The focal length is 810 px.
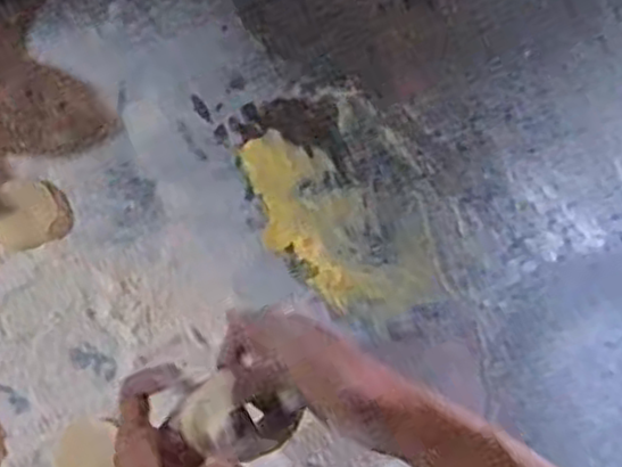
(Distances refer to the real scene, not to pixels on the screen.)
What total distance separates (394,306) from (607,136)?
0.25 metres

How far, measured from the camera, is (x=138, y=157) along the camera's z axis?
0.67m

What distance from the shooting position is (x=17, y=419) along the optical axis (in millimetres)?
566

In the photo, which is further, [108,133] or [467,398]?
[108,133]

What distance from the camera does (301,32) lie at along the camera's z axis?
0.75 meters

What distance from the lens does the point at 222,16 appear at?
0.75m

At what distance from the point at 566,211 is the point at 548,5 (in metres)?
0.21

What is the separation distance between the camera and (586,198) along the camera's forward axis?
2.270 feet

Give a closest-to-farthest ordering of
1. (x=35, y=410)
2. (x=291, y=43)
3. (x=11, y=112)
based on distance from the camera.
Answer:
(x=35, y=410), (x=11, y=112), (x=291, y=43)

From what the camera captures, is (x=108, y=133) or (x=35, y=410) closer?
(x=35, y=410)

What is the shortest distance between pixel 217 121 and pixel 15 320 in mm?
238

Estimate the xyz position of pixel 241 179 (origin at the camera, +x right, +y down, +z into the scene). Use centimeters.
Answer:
(-5.8, -4.5, 66.9)

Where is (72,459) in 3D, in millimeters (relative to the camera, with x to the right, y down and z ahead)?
(-172, 163, 562)

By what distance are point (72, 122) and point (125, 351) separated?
0.689 ft

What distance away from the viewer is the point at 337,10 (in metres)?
0.77

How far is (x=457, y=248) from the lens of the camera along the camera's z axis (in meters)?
0.66

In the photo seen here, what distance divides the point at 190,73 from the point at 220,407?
0.35m

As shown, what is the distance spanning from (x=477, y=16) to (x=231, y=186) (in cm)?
28.7

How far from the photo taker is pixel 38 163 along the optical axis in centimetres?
65.4

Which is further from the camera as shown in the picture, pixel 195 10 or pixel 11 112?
pixel 195 10

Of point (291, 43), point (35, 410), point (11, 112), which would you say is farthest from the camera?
point (291, 43)

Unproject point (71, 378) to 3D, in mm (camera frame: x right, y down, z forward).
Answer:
(-179, 108, 583)

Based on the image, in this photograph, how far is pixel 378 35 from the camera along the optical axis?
752mm
